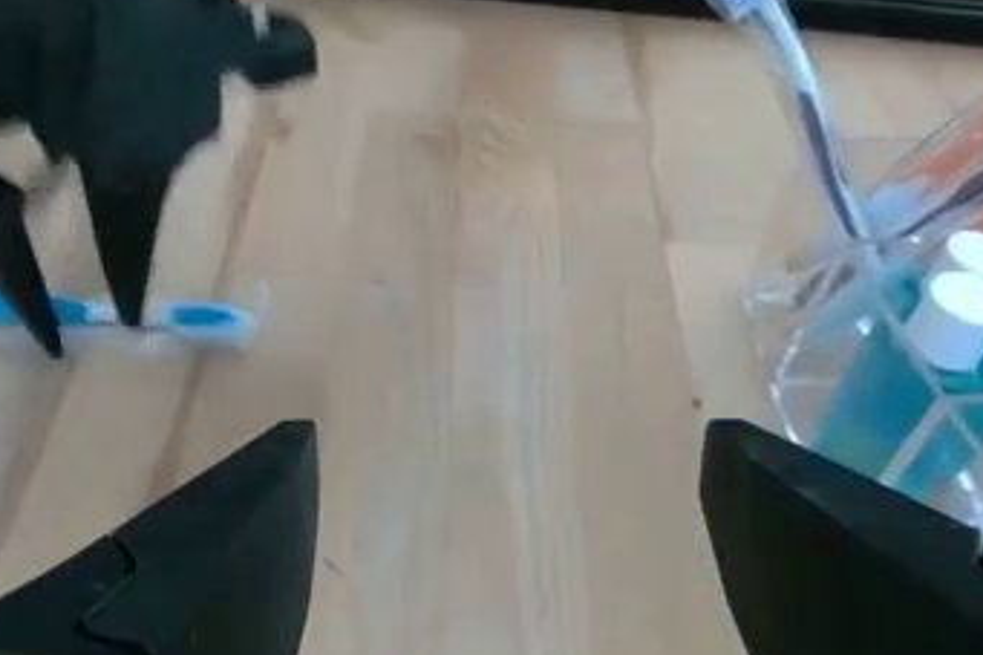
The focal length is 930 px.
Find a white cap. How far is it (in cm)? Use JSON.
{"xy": [955, 321], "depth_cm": 26.7}
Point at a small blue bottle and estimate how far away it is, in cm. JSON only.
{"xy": [886, 396], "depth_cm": 30.6}
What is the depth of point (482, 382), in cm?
35.8
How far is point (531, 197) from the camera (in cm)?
43.8
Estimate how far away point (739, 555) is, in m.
0.095
